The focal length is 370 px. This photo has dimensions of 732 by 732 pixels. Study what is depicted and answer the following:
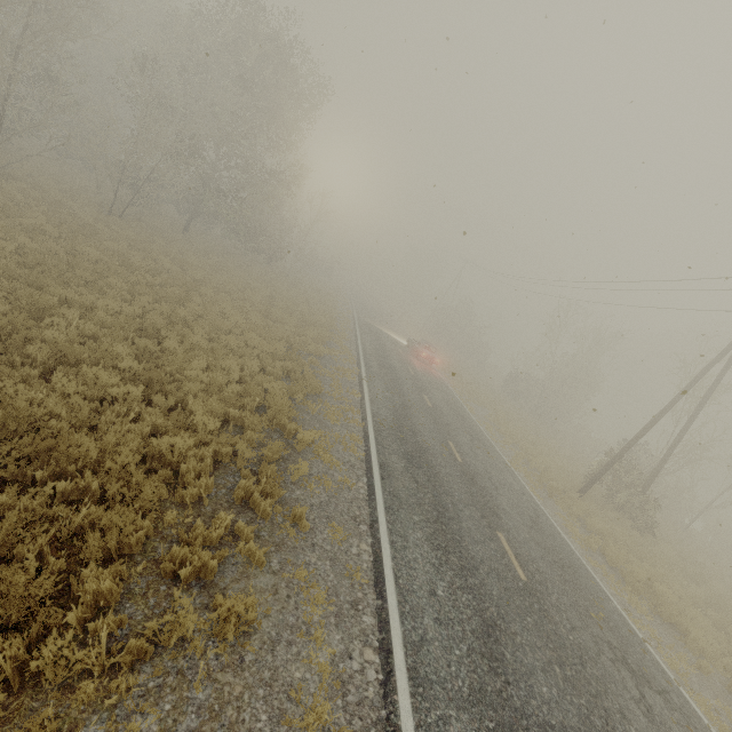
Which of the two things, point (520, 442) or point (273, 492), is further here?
point (520, 442)

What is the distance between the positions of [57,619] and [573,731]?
7.04 meters

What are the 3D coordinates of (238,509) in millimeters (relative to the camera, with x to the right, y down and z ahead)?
(-2213, 2491, 6352)

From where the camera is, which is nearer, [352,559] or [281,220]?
[352,559]

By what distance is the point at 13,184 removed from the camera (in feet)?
52.7

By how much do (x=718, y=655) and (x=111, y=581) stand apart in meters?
15.1

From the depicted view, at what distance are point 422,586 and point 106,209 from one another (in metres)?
24.3

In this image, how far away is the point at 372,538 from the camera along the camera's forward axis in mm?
7348

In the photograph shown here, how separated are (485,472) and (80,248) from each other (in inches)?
645

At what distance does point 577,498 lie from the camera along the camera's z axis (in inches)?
659

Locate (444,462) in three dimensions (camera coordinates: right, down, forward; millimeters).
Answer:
(2626, 3239, 12266)

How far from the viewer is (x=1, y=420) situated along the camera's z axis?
17.4ft

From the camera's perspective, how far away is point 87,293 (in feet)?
35.4

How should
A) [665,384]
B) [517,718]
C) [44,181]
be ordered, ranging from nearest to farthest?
[517,718] → [44,181] → [665,384]

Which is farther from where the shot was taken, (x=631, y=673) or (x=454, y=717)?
(x=631, y=673)

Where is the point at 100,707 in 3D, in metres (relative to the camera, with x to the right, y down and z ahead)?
(-2.48, 3.18, 3.41)

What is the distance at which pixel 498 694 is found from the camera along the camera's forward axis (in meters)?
5.35

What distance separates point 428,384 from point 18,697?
20166 millimetres

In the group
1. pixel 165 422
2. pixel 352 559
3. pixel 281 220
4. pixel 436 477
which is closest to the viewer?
pixel 352 559

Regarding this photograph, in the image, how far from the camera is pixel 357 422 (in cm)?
1209

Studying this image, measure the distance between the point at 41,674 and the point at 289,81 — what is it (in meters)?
29.8

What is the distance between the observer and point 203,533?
5.31 metres

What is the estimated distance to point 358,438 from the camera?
36.7ft
